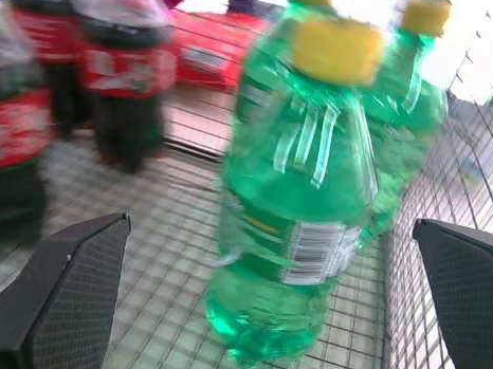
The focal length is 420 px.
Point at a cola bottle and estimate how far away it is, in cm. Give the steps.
Position in the image: (128, 57)
Edges: (84, 66), (175, 59)
Apparent size = √((175 - 84)² + (66 - 59)²) = 91 px
Actual size ≈ 6.4 cm
Depth = focal length × actual size / apparent size = 420 × 6.4 / 91 = 29.5 cm
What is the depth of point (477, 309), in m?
0.076
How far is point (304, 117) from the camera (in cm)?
14.0
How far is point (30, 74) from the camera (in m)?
0.220
